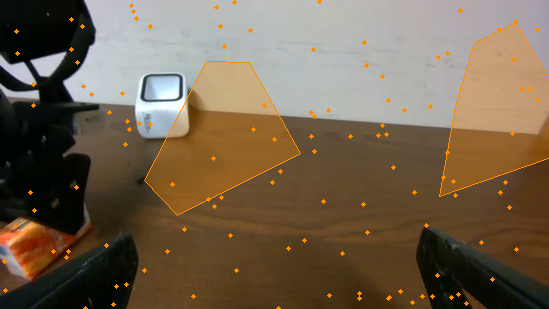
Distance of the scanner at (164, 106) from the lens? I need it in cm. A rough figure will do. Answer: 48 centimeters.
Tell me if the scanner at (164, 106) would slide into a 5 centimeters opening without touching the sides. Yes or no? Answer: no
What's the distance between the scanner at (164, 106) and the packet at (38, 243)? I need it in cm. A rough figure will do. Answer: They're about 28 centimeters apart.
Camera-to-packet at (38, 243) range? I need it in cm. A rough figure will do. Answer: The camera is 26 centimeters from the packet at (38, 243).
